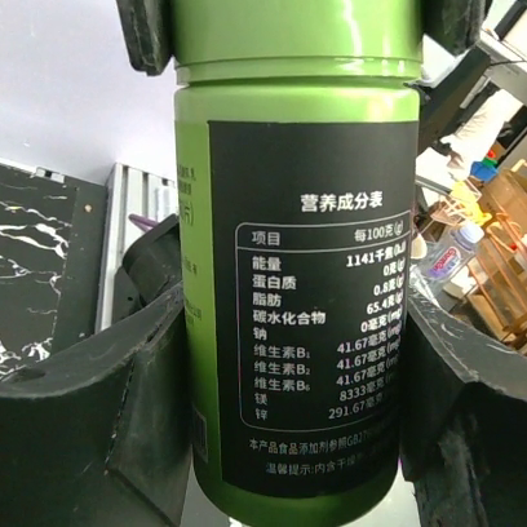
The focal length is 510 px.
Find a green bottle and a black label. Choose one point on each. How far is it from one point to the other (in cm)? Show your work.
Green bottle: at (297, 45), depth ~ 7.9 cm
Black label: at (313, 198), depth ~ 8.5 cm
Offset in the image plane ~ 2.4 cm
Depth offset = 8.5 - 7.9 = 0.6 cm
Total distance = sqrt(offset in the image plane**2 + depth offset**2) = sqrt(2.4**2 + 0.6**2) = 2.5 cm
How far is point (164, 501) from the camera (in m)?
0.101
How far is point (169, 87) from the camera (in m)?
0.683
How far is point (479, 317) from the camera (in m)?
2.586
